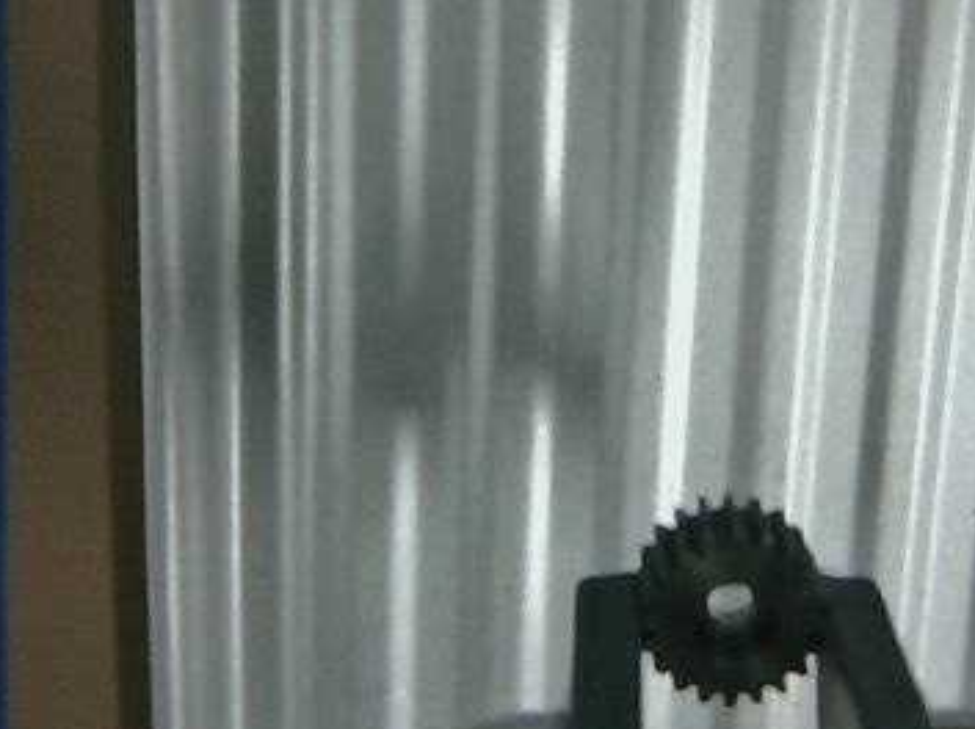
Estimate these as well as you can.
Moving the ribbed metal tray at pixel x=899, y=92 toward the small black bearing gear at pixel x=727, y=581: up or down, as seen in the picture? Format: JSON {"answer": "down"}
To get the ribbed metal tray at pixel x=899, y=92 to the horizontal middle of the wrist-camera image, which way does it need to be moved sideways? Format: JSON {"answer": "left"}
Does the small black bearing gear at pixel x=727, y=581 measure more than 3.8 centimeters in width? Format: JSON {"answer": false}
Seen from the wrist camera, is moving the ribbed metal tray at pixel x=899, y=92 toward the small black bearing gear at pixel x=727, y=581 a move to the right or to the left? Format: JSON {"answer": "left"}
